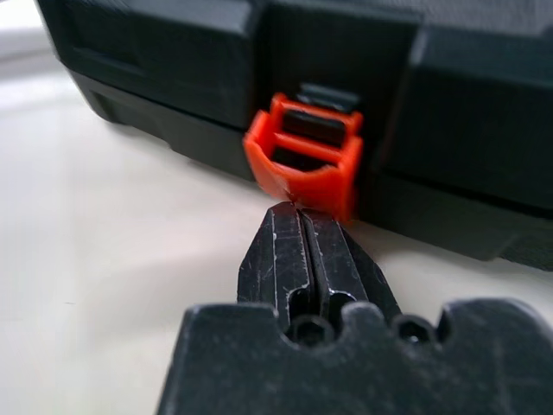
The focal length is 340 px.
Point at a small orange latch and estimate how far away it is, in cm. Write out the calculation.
Position in the image: (317, 183)
Edge pixels: (245, 140), (357, 168)
Size in pixels = sqrt((357 - 245)^2 + (168 - 140)^2) = 115 px
True size: about 2.7 cm
Distance = focal length * true size / size in pixels = 340 * 2.7 / 115 = 8.0 cm
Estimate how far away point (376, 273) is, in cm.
6.6
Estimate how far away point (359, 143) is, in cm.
7.6
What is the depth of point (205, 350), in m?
0.048
